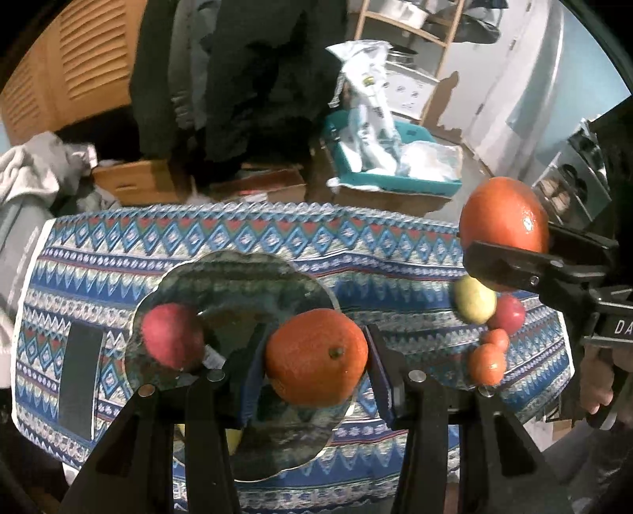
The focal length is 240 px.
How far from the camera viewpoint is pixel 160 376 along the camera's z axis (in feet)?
0.728

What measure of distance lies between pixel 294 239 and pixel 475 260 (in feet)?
0.865

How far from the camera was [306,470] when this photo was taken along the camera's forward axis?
0.189m

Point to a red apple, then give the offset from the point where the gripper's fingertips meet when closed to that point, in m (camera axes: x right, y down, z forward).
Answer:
(172,336), offset (-0.135, 0.032, 0.065)

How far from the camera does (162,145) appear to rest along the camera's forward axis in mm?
427

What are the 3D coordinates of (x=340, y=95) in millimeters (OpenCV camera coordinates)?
(60, -395, 456)

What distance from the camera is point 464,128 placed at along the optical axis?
1428 millimetres

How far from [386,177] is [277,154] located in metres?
0.426

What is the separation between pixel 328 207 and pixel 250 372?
0.306m

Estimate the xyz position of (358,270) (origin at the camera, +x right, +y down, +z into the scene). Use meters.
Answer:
(0.055, 0.005, 0.304)

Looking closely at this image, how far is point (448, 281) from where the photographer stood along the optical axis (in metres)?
0.360

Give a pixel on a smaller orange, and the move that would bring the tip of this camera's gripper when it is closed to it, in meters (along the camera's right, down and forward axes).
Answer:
(315, 358), offset (0.001, -0.001, -0.046)

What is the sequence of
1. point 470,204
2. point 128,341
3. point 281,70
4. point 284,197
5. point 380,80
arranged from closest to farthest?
point 470,204, point 128,341, point 281,70, point 380,80, point 284,197

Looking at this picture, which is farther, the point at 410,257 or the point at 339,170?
the point at 339,170

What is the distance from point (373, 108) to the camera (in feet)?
1.415

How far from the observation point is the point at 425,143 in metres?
0.505

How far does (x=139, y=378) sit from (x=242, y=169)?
0.721 metres

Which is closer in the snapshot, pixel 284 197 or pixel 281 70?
pixel 281 70

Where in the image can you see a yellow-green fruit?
(474,299)

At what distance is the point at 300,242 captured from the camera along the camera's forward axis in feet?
1.092
